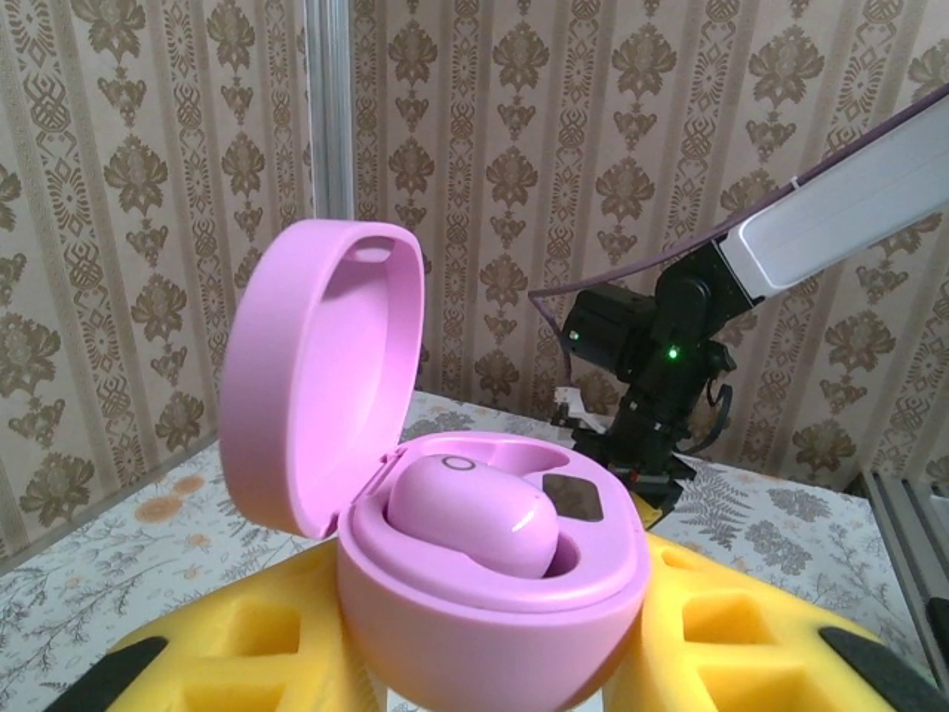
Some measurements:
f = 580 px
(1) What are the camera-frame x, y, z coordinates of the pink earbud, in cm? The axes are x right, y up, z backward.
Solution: (-0.2, -1.9, -7.5)
